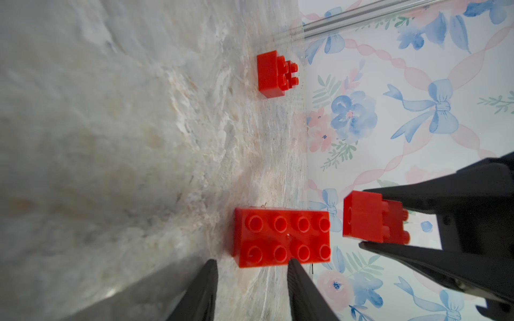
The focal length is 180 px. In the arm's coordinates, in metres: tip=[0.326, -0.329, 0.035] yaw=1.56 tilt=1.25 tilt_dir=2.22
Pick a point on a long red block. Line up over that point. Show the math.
Long red block: pixel (275, 234)
Spot straight below the gripper: (242, 263)
Error right in the picture ~ 0.017 m
Error up in the picture ~ 0.011 m
Picture right, in the arm's axes = (cos(yaw), sin(yaw)) = (cos(1.56), sin(1.56)) = (0.011, 1.000)
Picture up, in the arm's axes = (-sin(yaw), cos(yaw)) = (-1.000, 0.011)
Move = error right * picture right + error up * picture up = 0.017 * (0.011, 1.000) + 0.011 * (-1.000, 0.011) = (-0.011, 0.017) m
New position = tip + move = (0.326, -0.329) + (-0.011, 0.017) = (0.315, -0.312) m
Distance to move = sqrt((-0.011)**2 + 0.017**2) = 0.02025 m
Lined up before moving (within 0.02 m)? 0.02025 >= 0.02, so no
